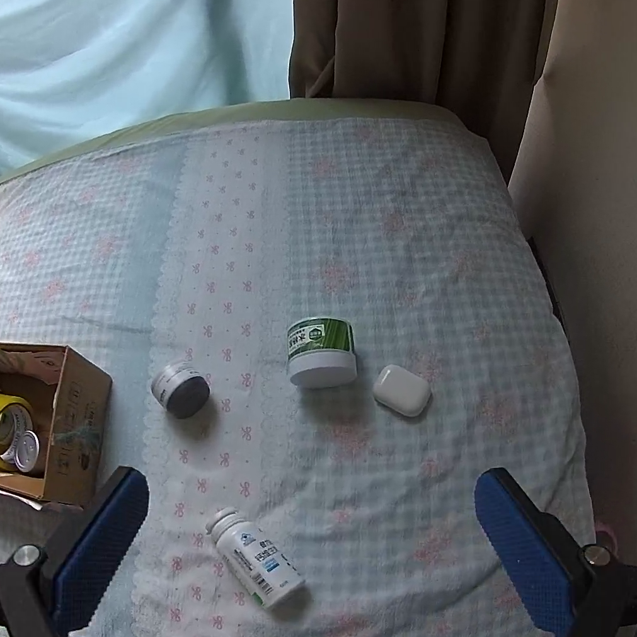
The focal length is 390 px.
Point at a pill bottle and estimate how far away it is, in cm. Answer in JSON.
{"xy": [181, 387], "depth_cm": 38.3}
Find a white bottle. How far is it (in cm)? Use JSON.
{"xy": [254, 557], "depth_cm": 31.8}
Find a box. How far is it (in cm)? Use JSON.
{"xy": [65, 389], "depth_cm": 34.5}
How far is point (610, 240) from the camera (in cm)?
44.2
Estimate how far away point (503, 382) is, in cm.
39.8
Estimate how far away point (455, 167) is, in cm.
53.7
